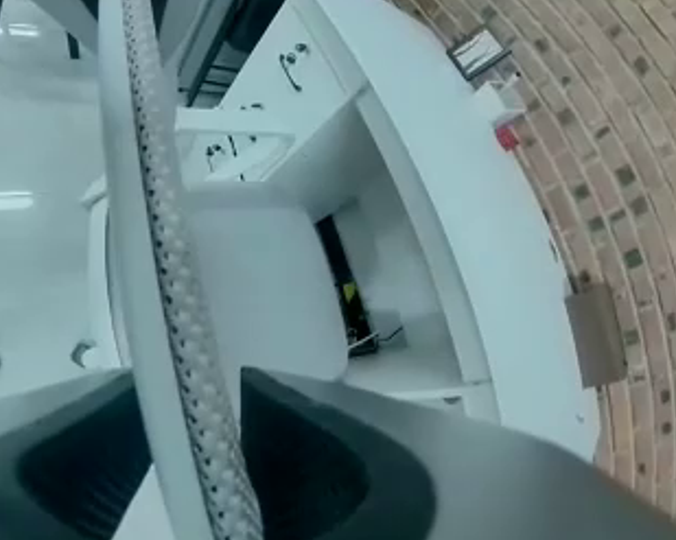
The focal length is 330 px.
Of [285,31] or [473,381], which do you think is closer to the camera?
[473,381]

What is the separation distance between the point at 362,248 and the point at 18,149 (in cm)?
114.9

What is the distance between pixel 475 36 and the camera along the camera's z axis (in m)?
0.833

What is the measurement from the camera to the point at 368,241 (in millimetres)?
1149

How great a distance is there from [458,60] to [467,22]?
12.6cm

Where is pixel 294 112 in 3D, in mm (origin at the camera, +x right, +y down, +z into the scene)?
(-75, -331, 654)

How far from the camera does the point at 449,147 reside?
1.832 feet

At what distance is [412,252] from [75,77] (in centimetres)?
124.8

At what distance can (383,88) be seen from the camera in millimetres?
482

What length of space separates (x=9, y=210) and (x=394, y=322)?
1.179 meters

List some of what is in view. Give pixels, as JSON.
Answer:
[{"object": "backrest", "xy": [156, 204]}]

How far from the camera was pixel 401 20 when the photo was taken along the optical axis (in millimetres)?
752

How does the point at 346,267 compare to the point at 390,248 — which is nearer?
the point at 390,248

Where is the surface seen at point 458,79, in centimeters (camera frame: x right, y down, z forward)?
(34.9, -47.4, 82.8)

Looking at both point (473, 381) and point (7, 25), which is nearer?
point (473, 381)

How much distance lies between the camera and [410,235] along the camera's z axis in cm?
99.4

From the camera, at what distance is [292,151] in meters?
0.679

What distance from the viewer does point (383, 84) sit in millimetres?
489
